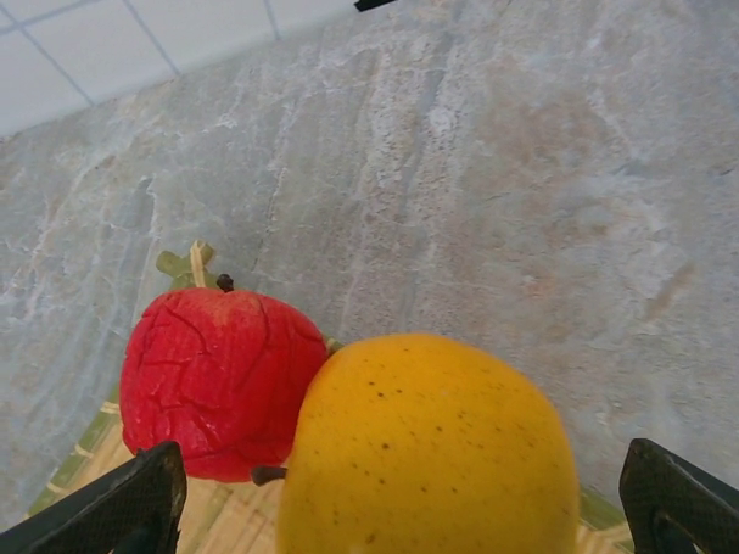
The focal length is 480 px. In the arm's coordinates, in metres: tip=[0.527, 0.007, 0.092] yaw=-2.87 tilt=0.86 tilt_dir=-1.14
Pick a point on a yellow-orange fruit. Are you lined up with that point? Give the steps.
Yellow-orange fruit: at (427, 469)
Going straight down, the gripper lands at: (404, 466)
Offset right in the image: about 0.005 m
Offset up in the image: about 0.000 m
Image right, in the arm's axes = (cos(yaw), sin(yaw)) = (cos(-2.87), sin(-2.87)) = (-0.963, -0.268)
Image up, in the arm's axes = (-sin(yaw), cos(yaw)) = (0.268, -0.963)
Move = offset right * image right + offset up * image up = 0.005 * (-0.963, -0.268) + 0.000 * (0.268, -0.963) = (-0.005, -0.001) m
Target = tip + move = (0.527, 0.007) + (-0.005, -0.001) = (0.522, 0.006) m
Distance to move = sqrt((-0.005)^2 + (-0.001)^2) = 0.005 m
Lined up (within 0.02 m)? 0.005 < 0.02, so yes
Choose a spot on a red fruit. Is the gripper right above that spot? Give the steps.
Red fruit: at (219, 376)
Going straight down, the gripper lands at: (404, 466)
Offset right in the image: about -0.053 m
Offset up in the image: about 0.024 m
Image right, in the arm's axes = (cos(yaw), sin(yaw)) = (cos(-2.87), sin(-2.87)) = (-0.963, -0.268)
Image up, in the arm's axes = (-sin(yaw), cos(yaw)) = (0.268, -0.963)
Move = offset right * image right + offset up * image up = -0.053 * (-0.963, -0.268) + 0.024 * (0.268, -0.963) = (0.057, -0.009) m
Target = tip + move = (0.527, 0.007) + (0.057, -0.009) = (0.584, -0.002) m
Distance to move = sqrt(0.057^2 + (-0.009)^2) = 0.058 m
Lined up (within 0.02 m)? 0.058 >= 0.02, so no
